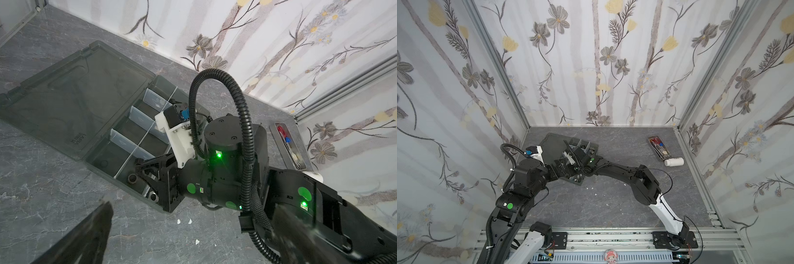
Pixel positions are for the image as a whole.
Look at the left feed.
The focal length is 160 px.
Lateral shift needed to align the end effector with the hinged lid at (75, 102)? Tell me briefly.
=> Looks like 27.1 cm to the left.
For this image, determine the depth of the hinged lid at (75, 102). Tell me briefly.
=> Somewhere near 38.1 cm.
